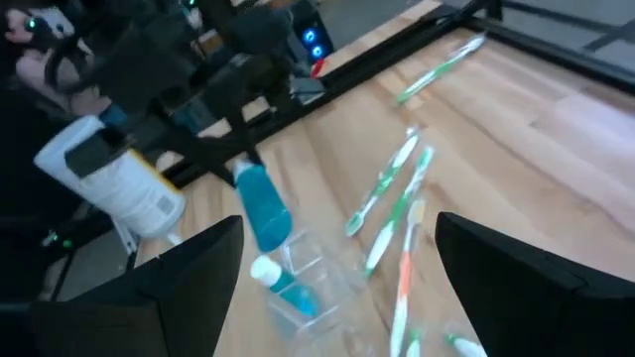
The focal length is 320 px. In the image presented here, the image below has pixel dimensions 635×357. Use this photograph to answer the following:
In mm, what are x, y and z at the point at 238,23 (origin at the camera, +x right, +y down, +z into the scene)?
(-53, -108, 227)

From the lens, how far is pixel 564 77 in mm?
415

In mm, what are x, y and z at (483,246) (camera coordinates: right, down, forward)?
(45, 19, 86)

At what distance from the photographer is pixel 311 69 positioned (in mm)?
652

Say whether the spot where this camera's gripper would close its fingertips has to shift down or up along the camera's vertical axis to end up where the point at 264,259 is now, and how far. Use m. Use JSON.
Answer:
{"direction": "down", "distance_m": 0.061}

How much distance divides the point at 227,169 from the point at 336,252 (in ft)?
0.620

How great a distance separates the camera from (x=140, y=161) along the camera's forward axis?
0.543m

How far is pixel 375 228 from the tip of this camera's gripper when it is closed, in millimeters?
296

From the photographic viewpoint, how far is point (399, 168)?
0.435 metres

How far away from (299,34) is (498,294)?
2.227 m

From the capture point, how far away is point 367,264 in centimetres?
36.2

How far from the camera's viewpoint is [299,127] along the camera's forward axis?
0.620 meters

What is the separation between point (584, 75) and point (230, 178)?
0.451 m

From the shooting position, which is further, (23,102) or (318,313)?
(23,102)

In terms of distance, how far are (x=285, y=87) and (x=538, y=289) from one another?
1.918 ft

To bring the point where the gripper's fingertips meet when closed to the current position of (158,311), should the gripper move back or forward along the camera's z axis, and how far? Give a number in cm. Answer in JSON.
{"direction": "back", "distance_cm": 5.0}

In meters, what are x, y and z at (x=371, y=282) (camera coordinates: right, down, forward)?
(0.063, 0.114, 0.351)

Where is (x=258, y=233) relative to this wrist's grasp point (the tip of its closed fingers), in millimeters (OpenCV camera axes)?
(-47, 19, 103)

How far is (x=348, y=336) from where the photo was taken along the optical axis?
0.324 metres

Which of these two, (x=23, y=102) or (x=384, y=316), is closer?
(x=384, y=316)

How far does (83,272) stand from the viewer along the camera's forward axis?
62.1 centimetres

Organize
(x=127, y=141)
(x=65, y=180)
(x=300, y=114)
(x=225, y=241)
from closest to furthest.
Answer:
1. (x=225, y=241)
2. (x=127, y=141)
3. (x=65, y=180)
4. (x=300, y=114)

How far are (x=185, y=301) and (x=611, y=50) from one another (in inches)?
76.63

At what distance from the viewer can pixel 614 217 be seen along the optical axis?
0.944ft

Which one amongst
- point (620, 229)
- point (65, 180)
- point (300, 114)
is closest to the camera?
point (620, 229)

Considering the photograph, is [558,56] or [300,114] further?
[300,114]

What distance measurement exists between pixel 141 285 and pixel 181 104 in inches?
7.68
